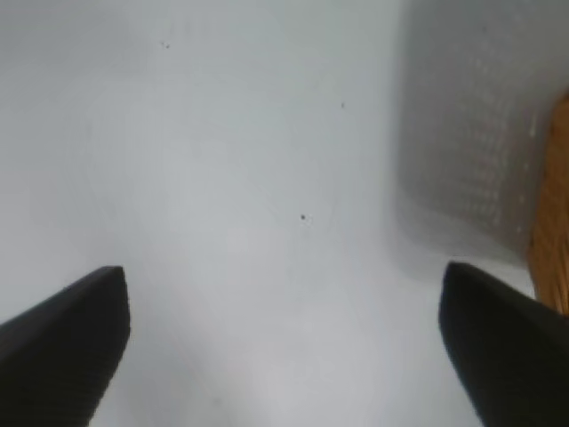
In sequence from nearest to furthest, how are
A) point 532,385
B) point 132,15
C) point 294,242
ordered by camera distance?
point 532,385
point 132,15
point 294,242

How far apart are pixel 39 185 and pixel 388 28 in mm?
241

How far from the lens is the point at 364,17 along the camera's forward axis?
10.55 inches

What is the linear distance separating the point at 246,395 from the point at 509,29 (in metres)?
0.304

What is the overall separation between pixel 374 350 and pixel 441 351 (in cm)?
4.8

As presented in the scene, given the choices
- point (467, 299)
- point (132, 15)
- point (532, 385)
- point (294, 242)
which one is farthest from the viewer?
point (294, 242)

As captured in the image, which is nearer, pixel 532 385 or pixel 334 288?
pixel 532 385

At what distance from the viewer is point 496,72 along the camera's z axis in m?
0.276

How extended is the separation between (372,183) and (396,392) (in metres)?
0.163

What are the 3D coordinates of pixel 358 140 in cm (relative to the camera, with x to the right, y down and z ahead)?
(4.3, -3.8, 29.0)

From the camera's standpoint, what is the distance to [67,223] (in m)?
0.310

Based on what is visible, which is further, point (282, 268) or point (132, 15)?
point (282, 268)

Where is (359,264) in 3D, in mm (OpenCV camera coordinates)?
(48, 43, 315)

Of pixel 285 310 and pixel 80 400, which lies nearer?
pixel 80 400

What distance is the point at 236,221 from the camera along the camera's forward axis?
12.11 inches

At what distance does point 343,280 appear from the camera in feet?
1.047

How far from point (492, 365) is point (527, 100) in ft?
0.748

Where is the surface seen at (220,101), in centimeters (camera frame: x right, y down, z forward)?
(-4.3, -6.1, 28.4)

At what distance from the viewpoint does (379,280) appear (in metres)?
0.319

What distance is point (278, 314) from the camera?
328 mm

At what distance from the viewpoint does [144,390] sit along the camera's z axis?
0.348 metres

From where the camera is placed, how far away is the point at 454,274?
11.6 centimetres

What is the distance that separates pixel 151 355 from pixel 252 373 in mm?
75
